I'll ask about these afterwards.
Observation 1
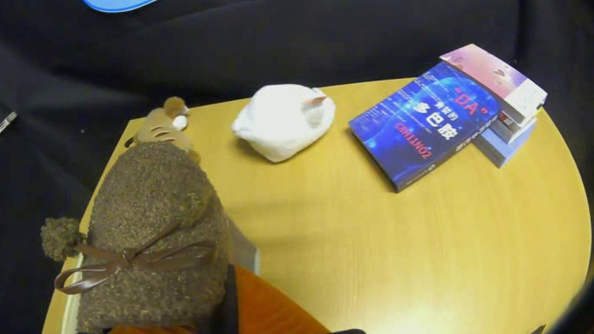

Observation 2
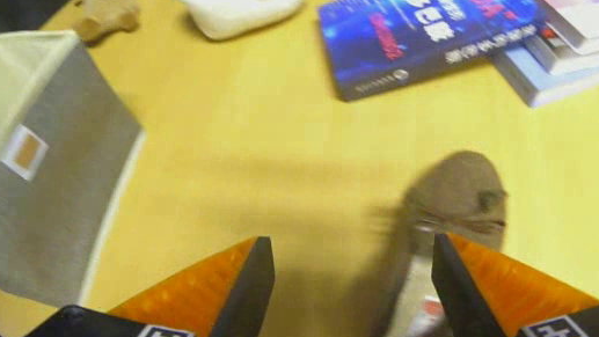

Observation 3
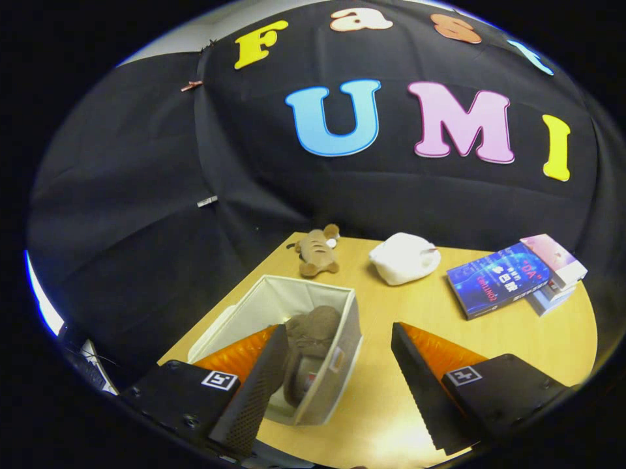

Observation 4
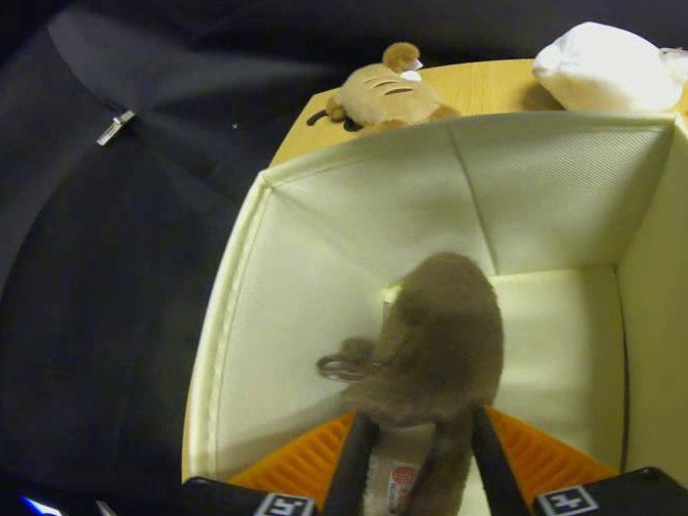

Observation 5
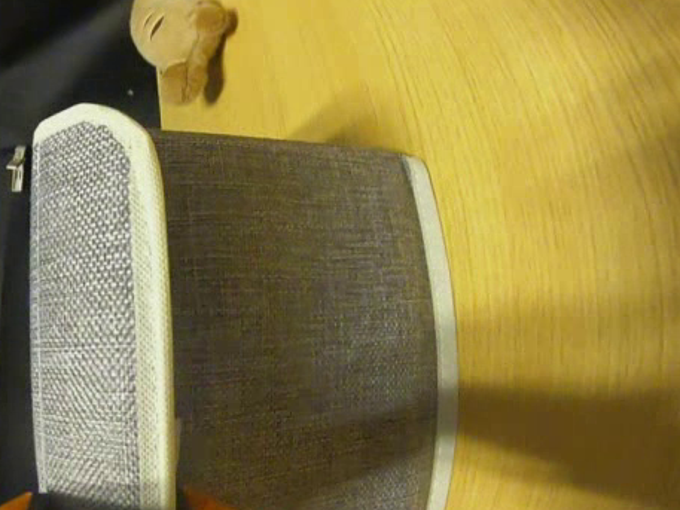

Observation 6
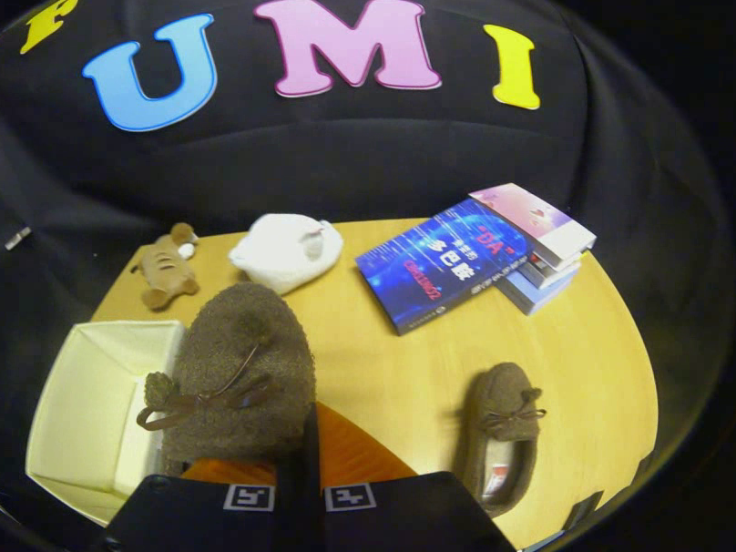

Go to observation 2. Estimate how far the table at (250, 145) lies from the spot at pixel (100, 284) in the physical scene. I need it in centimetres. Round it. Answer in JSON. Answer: {"result_cm": 25}
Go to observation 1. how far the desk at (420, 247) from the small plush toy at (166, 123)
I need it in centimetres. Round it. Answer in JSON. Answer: {"result_cm": 59}
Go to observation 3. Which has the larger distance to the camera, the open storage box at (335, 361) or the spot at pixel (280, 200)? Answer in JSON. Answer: {"result": "spot at pixel (280, 200)"}
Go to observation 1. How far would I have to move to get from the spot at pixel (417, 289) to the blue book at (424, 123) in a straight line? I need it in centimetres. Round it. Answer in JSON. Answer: {"result_cm": 31}
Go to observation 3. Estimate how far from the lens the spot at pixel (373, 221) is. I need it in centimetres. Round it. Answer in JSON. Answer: {"result_cm": 77}
